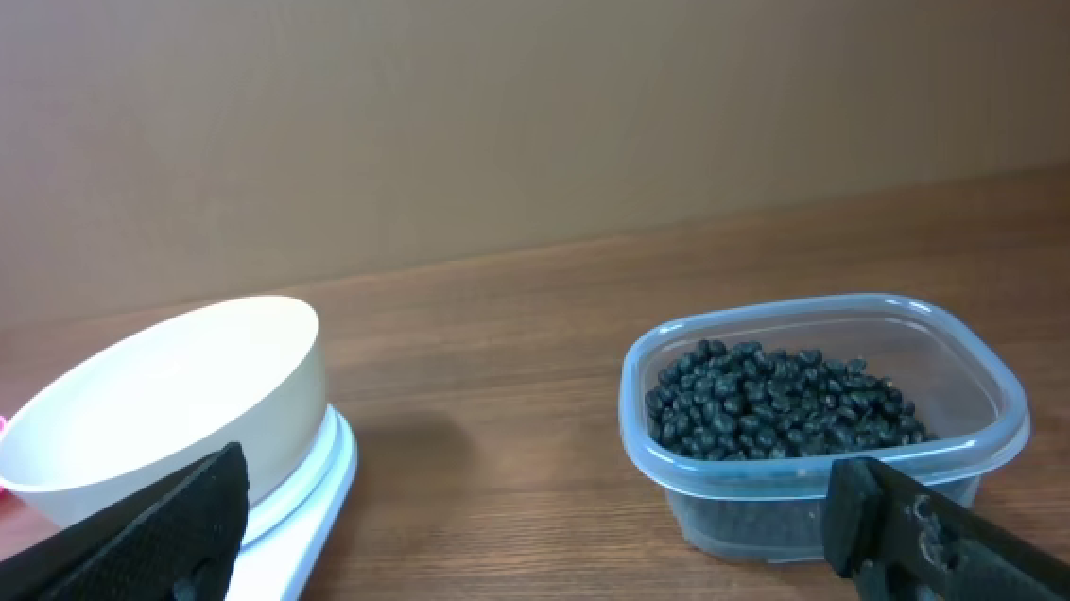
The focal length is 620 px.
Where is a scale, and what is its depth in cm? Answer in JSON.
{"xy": [293, 516], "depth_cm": 32.4}
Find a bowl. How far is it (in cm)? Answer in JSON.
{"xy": [208, 382], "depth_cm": 40.4}
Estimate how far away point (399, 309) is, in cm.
58.1
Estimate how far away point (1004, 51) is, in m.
0.524
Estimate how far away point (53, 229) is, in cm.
69.7
